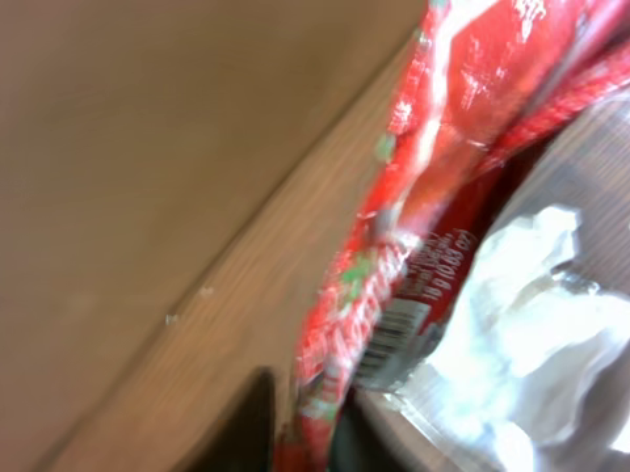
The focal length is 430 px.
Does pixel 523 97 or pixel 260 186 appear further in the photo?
pixel 260 186

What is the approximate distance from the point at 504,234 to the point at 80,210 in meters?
0.292

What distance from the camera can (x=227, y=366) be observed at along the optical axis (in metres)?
0.401

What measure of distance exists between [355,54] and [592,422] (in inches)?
12.47

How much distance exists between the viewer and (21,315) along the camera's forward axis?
29.0 cm

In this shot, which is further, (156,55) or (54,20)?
(156,55)

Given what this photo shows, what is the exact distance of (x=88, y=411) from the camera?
45.0 centimetres

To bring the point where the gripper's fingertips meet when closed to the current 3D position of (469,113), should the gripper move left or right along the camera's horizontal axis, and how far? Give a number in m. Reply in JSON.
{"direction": "right", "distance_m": 0.031}

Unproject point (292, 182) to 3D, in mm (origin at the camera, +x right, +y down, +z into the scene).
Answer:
(-22, -50, 404)

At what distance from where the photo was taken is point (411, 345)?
0.096 meters

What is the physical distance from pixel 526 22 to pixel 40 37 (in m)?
0.204

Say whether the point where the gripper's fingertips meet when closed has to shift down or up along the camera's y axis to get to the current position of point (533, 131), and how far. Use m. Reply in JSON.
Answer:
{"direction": "up", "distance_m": 0.053}

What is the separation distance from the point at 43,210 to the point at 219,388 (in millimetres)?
233

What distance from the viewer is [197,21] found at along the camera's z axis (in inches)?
9.27

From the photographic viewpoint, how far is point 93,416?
0.458m

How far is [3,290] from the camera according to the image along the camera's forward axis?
0.869 ft

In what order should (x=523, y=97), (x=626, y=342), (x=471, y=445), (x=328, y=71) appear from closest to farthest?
(x=523, y=97)
(x=626, y=342)
(x=471, y=445)
(x=328, y=71)

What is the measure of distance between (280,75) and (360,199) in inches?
4.96

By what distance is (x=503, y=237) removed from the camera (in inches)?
12.36

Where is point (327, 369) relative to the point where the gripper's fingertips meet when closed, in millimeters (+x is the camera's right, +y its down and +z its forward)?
(6, -11, -21)

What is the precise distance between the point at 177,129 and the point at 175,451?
315mm

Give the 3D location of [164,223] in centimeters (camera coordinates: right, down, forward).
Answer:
(-11.8, -1.0, 32.9)

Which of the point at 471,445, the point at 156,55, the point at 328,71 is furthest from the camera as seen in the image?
the point at 328,71

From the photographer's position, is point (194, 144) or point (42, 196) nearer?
point (42, 196)

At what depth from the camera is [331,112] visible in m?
0.380

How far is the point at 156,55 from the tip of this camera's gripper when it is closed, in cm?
21.0

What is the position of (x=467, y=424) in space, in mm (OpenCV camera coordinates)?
(110, 136, 311)
